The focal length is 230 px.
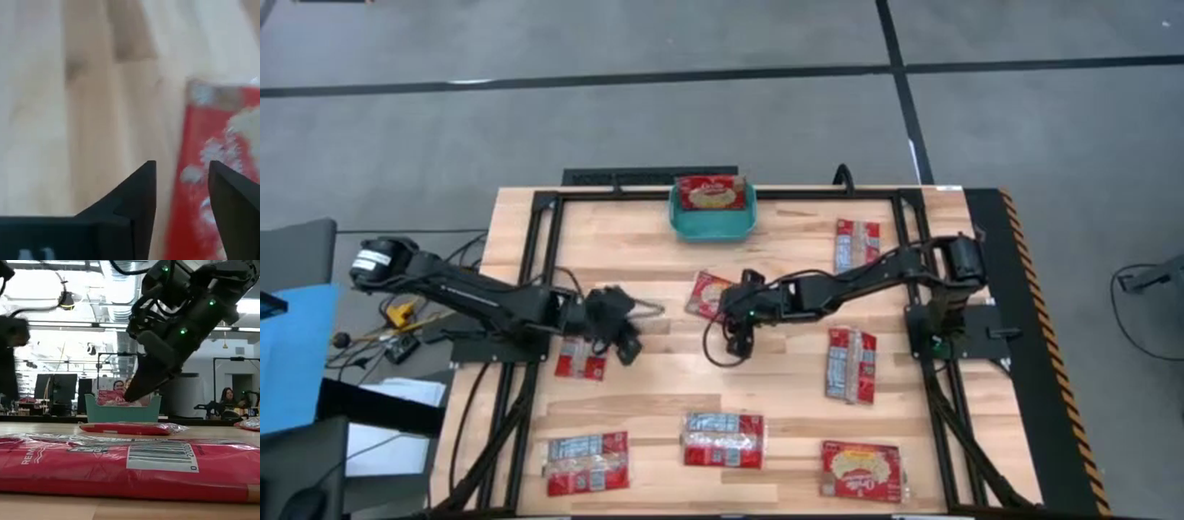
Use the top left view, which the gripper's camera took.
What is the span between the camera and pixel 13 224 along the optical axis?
37 mm

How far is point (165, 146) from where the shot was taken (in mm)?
171

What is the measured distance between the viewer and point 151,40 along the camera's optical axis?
0.212m

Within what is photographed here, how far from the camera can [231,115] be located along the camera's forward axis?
159mm

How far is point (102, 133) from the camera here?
0.180 metres

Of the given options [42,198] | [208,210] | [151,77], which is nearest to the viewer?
[208,210]

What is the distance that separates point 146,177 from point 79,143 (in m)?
0.105

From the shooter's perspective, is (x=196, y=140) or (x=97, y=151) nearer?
(x=196, y=140)

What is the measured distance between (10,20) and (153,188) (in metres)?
0.228

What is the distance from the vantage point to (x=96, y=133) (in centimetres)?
18.1

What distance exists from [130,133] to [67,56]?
94 mm

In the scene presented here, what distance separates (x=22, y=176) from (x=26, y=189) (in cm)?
1.1

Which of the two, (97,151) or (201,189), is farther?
(97,151)

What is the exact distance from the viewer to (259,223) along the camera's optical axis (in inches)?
2.21

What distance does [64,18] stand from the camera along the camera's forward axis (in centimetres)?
23.2

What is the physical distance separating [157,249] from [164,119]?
0.091m

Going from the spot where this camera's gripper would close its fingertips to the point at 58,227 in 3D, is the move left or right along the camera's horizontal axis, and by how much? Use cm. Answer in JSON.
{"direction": "left", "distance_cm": 3.6}

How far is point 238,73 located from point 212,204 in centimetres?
13.8

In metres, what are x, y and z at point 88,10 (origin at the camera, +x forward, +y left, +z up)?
(0.233, 0.039, 0.116)

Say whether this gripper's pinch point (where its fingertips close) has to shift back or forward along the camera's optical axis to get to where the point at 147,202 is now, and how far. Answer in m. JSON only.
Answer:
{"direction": "back", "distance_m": 0.027}

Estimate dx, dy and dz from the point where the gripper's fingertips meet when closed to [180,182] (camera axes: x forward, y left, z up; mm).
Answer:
(38, -6, -14)

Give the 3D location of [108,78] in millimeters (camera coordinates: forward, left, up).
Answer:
(200, 17, 43)

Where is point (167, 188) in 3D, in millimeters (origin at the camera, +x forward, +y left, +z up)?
(159, -26, -40)

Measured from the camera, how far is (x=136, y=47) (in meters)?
0.210

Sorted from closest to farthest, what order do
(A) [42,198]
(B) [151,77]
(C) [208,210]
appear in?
(C) [208,210], (A) [42,198], (B) [151,77]

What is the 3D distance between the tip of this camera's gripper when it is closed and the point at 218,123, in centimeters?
6.7

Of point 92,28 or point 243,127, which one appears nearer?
point 243,127
